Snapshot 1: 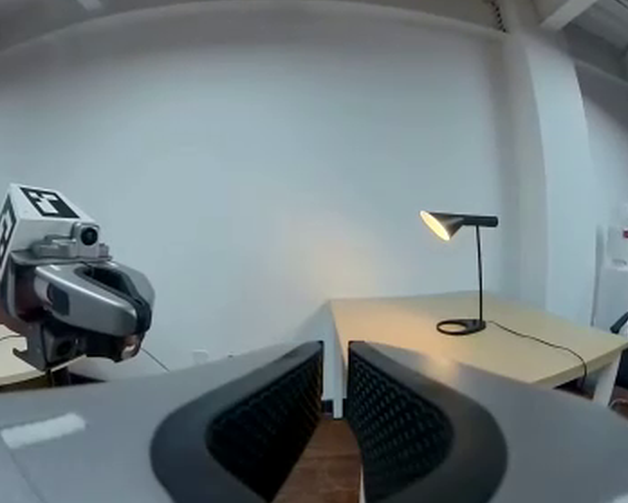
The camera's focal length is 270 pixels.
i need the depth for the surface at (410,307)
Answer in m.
1.25

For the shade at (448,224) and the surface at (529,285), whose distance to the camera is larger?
surface at (529,285)

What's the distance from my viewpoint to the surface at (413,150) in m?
1.36

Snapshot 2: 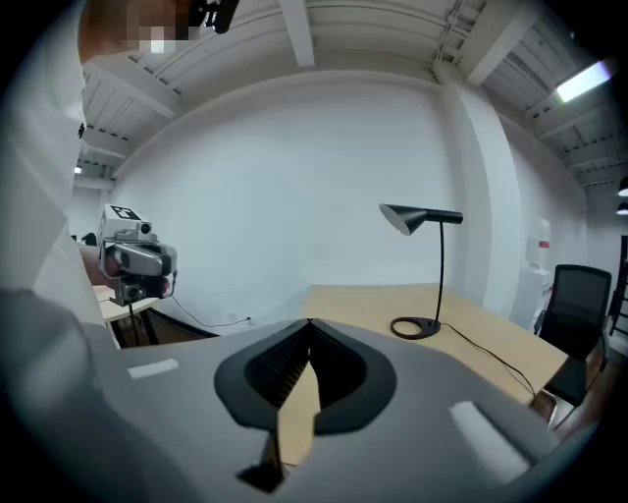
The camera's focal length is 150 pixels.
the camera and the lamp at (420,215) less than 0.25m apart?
No.

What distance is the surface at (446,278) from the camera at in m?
0.87

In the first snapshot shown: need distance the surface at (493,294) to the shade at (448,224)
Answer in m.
0.79

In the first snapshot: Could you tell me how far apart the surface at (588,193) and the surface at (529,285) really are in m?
0.69

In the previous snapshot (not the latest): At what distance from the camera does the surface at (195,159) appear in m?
1.36

